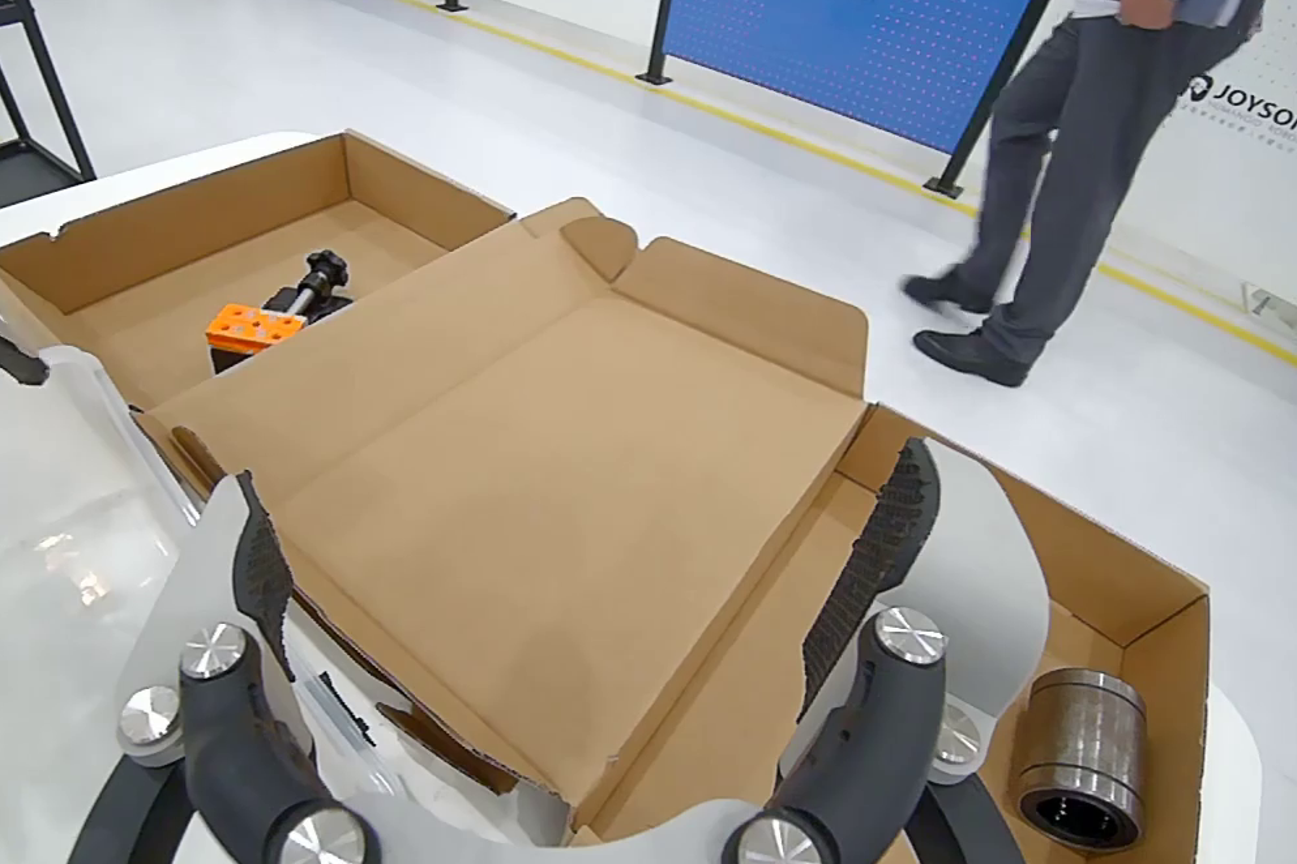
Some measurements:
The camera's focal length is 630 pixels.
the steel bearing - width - 5.7 centimetres.
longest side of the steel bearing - 8.4 centimetres.
